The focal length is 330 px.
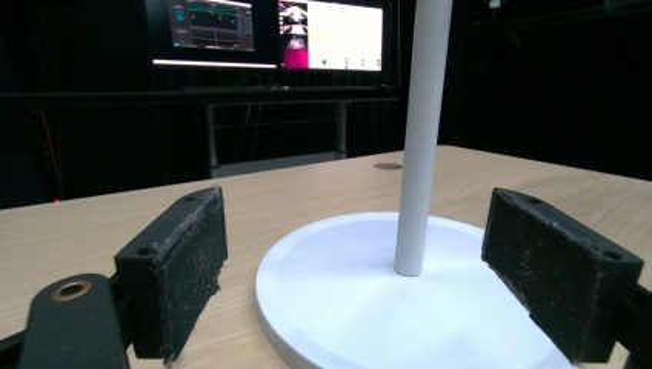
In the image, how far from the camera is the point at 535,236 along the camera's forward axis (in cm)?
8.5

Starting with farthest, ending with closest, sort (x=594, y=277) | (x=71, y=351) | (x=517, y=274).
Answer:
(x=517, y=274)
(x=594, y=277)
(x=71, y=351)

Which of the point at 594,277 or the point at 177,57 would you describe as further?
the point at 177,57

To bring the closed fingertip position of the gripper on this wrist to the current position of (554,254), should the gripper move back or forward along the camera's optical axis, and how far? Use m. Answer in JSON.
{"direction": "back", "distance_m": 0.035}

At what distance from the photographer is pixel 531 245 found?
0.086 metres

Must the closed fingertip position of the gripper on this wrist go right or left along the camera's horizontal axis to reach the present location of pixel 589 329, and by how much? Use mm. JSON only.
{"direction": "right", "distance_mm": 46}

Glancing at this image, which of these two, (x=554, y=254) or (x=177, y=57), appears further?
(x=177, y=57)

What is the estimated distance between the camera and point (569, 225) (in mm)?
79

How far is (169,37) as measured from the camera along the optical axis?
2.742 ft

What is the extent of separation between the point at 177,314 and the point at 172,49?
0.923 m

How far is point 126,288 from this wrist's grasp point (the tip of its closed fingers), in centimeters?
7.0

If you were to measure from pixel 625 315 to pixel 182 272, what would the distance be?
0.092m

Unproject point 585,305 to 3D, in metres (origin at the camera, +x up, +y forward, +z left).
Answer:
(-0.026, 0.070, -0.055)

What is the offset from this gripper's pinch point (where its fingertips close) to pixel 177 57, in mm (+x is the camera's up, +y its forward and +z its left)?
(329, 726, 385)

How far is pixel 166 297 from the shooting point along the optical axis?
66mm

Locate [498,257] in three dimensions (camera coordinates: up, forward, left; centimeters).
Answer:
(-2.2, 10.2, -5.3)

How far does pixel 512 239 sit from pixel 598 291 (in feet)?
0.087

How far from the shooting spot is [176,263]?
70 millimetres

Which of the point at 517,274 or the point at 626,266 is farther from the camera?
the point at 517,274

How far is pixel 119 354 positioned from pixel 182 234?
1.19 inches

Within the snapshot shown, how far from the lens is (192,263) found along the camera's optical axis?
0.256ft

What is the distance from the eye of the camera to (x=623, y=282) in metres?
0.067

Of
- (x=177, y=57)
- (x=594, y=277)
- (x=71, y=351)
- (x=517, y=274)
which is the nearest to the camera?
(x=71, y=351)

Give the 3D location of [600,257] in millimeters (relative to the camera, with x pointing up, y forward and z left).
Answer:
(-15, 67, -56)

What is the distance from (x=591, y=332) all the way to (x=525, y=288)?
0.019 metres

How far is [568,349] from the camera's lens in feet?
0.248
